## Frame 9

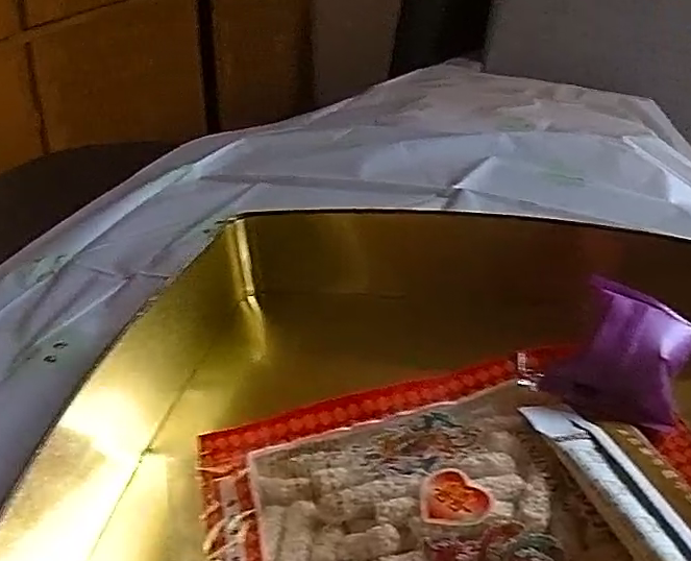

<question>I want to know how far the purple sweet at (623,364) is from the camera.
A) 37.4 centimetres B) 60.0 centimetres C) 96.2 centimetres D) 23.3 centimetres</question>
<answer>D</answer>
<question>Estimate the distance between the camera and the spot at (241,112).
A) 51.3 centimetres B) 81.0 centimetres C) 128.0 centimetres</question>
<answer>C</answer>
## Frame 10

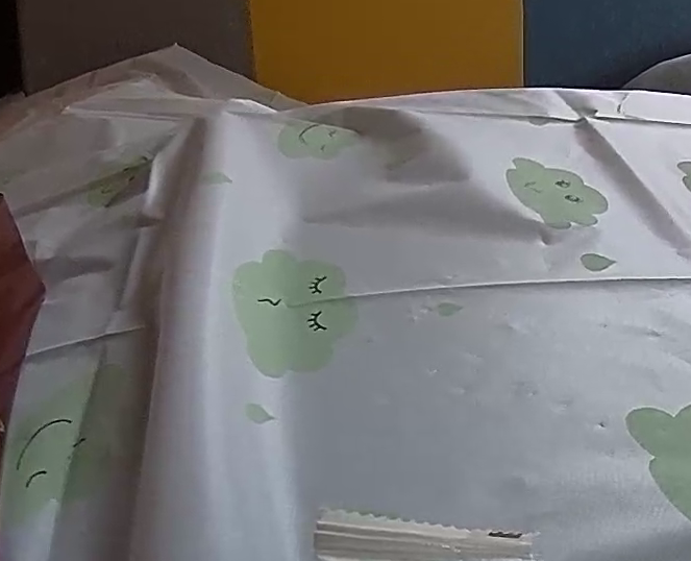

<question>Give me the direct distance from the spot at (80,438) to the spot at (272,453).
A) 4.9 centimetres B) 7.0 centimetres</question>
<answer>B</answer>
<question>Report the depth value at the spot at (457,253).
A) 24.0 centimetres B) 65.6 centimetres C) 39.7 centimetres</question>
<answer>A</answer>
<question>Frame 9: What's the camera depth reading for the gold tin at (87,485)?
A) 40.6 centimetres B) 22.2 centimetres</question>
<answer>B</answer>
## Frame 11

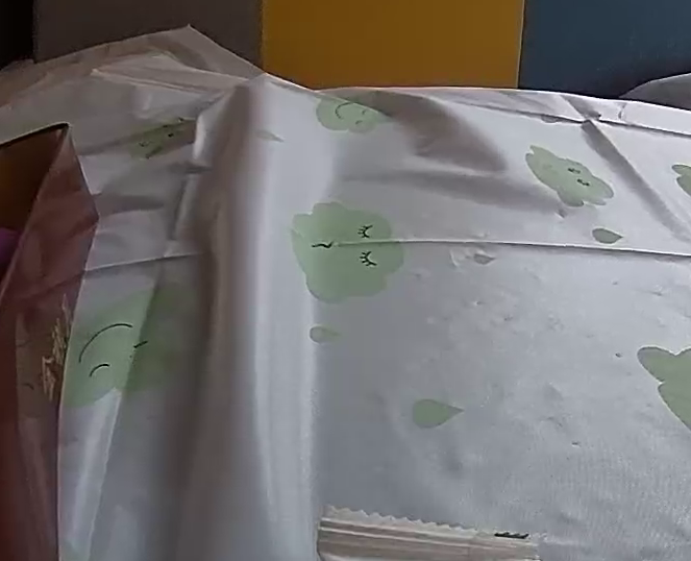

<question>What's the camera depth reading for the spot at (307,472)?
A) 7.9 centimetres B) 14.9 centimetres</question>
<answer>B</answer>
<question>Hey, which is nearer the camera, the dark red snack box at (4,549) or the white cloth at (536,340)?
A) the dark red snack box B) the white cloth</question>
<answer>A</answer>
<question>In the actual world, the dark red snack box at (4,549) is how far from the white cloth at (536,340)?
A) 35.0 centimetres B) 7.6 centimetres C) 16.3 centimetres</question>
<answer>C</answer>
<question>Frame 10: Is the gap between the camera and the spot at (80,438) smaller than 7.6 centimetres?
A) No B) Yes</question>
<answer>A</answer>
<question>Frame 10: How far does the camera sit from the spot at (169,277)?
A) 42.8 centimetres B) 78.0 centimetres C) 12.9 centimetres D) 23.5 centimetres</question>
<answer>D</answer>
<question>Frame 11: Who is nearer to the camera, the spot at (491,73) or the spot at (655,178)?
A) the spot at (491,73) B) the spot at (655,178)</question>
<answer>B</answer>
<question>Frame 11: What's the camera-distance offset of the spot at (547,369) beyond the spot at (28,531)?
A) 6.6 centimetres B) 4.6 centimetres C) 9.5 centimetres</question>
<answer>A</answer>
